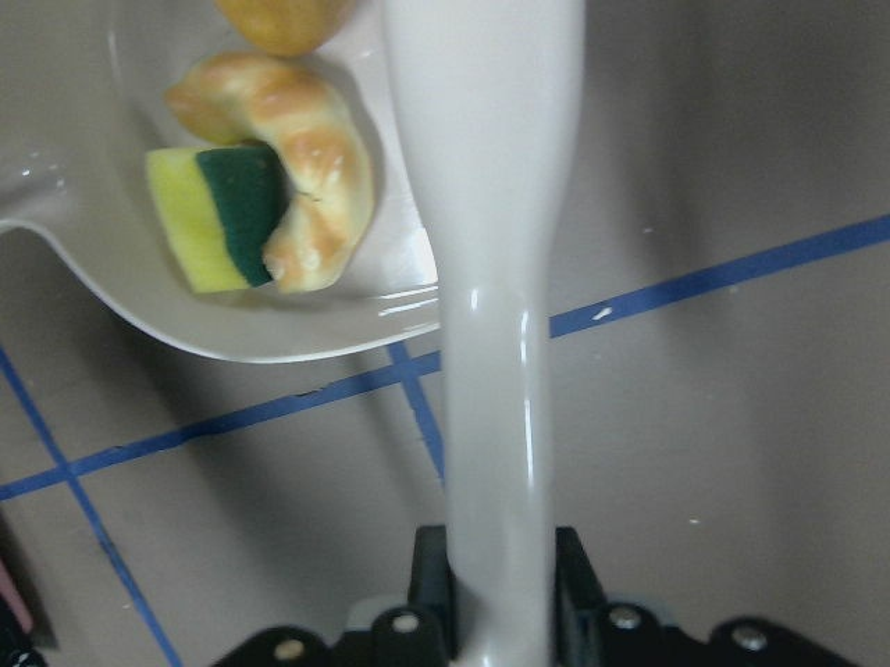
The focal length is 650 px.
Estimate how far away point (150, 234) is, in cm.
29.9
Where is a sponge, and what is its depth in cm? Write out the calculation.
Pixel: (220, 198)
Edges: (213, 148), (225, 290)
Apparent size = sqrt((225 - 213)**2 + (290 - 148)**2) = 143 px
True size ~ 5.8 cm
Depth = focal length * true size / apparent size = 650 * 5.8 / 143 = 26.4 cm
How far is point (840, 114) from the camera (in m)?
0.23
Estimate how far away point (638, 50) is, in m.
0.24
